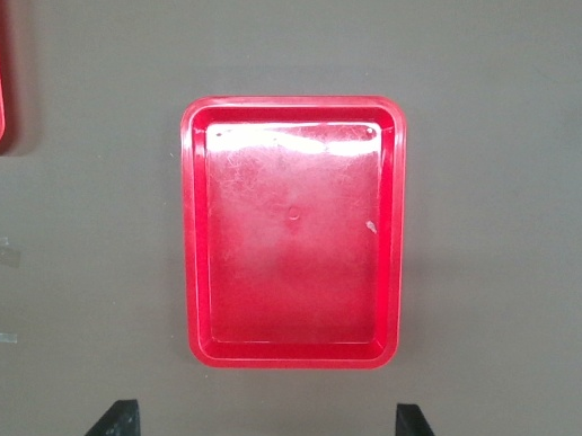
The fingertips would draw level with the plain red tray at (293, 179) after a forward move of 39.8 centimetres.
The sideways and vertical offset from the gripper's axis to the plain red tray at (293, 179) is 0.6 centimetres right and 10.8 centimetres up.
